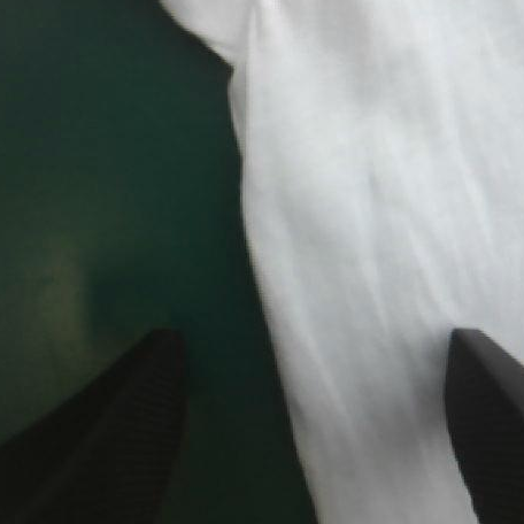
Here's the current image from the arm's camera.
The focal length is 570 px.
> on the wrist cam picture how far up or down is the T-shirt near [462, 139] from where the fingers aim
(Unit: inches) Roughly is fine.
Up: 2in.
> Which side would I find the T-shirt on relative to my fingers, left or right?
Right.
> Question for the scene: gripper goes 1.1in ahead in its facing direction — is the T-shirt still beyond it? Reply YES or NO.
NO.
